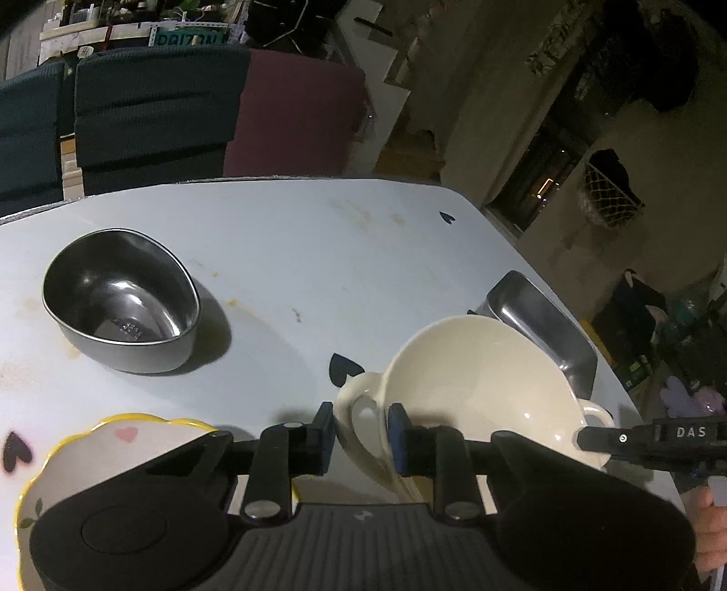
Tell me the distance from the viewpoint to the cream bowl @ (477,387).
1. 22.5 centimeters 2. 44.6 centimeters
1
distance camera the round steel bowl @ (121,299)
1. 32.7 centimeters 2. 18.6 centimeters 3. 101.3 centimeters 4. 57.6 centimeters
2
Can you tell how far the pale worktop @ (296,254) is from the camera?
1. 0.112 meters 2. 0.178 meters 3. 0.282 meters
3
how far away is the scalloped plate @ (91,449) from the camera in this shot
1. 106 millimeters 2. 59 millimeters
1
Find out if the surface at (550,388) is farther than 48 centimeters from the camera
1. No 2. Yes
1
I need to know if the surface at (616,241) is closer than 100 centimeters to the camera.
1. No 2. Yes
1
